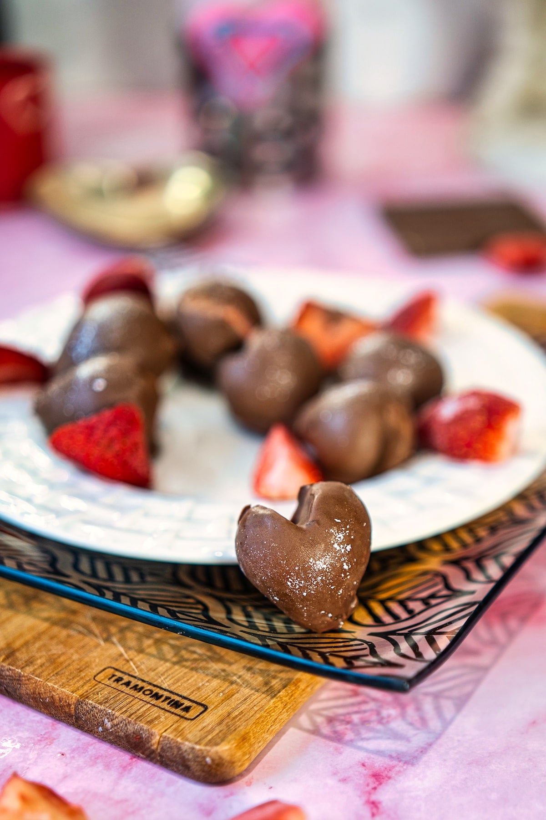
### Depth reading at the sliced strawberry at pixel (108, 443)? Use centimetres. Use a full sentence.
The camera sees the sliced strawberry at pixel (108, 443) at a depth of 45.5 cm.

### Please tell me the depth of the red strawberry piece at pixel (471, 426) as seen from the camera. Use centimetres. Use a full sentence.
As far as I can tell, the red strawberry piece at pixel (471, 426) is 46.1 cm from the camera.

### Pick the nearer of the heart-shaped chocolate at pixel (309, 553) and the point at (538, 412). Use a full sentence.
For the heart-shaped chocolate at pixel (309, 553) versus the point at (538, 412), closer to the camera is the heart-shaped chocolate at pixel (309, 553).

### What is the distance between the heart-shaped chocolate at pixel (309, 553) and the sliced strawberry at pixel (108, 443), measured point to point? Use centimetres. Use a full sentence.
The heart-shaped chocolate at pixel (309, 553) and the sliced strawberry at pixel (108, 443) are 9.6 cm apart.

### Of the point at (217, 80) and the point at (395, 499), which lies nearer to the camera? Use a full sentence.
Of the point at (217, 80) and the point at (395, 499), the camera is closer to the point at (395, 499).

### The blurred bowl in background is less than 110 cm from camera, true?
yes

### Give me the depth of the point at (231, 156). Use centimetres. Use a full sentence.
The point at (231, 156) has a depth from the camera of 83.9 cm.

